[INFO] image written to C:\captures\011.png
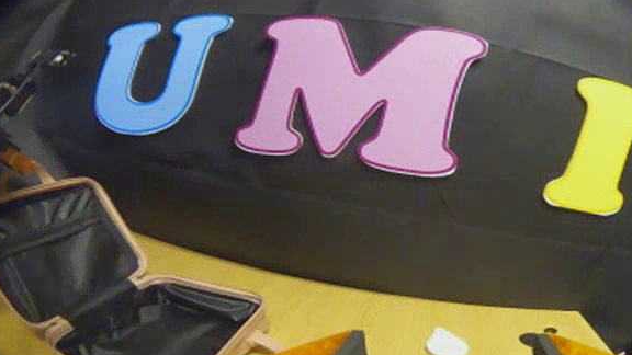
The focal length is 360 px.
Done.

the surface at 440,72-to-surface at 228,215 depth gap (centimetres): 16.2
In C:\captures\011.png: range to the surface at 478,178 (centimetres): 50.3
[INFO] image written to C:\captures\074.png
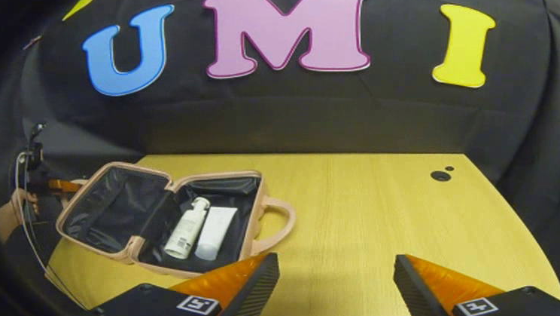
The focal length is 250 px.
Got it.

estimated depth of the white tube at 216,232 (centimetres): 43.8
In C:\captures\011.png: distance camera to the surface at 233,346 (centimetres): 36.4
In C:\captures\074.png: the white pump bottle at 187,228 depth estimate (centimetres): 44.4
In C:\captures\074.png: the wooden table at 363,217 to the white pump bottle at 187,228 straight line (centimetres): 36.0
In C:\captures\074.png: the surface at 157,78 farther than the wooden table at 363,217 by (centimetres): 11.4
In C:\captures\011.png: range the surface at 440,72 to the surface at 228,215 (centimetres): 47.2
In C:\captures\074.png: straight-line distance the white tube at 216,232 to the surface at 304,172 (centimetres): 27.7
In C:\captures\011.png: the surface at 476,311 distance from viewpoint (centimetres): 54.0
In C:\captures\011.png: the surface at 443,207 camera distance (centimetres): 53.0
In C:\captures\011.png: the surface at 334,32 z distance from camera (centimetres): 53.1
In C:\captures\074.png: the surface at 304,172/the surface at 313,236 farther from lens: surface at 304,172
